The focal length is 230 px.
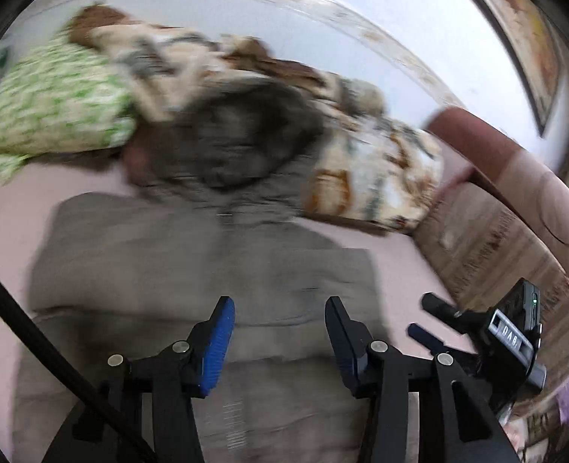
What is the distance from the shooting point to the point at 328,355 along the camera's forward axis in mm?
248

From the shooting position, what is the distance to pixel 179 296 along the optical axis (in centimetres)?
21.1

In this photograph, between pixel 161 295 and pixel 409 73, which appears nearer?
pixel 161 295

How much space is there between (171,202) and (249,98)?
19.2 cm

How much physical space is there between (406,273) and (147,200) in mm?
593

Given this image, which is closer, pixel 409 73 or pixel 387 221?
pixel 387 221

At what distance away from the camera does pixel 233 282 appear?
25.7 cm

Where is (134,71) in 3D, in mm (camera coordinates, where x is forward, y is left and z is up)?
(255, 246, 270)

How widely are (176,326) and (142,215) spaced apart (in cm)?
15.5

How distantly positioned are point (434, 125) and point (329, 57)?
51.8cm

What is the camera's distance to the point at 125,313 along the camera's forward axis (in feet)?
0.53

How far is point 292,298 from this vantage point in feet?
0.90

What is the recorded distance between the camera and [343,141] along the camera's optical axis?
19.54 inches

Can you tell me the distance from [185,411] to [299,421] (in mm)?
201

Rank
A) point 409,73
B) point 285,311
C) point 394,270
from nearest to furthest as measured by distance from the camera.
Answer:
point 285,311
point 394,270
point 409,73

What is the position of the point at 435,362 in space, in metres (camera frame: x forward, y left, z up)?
(0.059, -0.054, -0.045)

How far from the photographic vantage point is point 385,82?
2.105 feet

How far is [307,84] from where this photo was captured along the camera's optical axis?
0.46 m

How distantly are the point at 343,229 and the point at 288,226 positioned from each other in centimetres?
20.7

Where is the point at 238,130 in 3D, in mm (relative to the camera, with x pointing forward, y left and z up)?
(311, 66, 148)

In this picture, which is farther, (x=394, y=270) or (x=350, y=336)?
(x=394, y=270)

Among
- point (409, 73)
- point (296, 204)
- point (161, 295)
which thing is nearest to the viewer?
point (161, 295)

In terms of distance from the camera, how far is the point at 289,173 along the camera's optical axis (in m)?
0.36
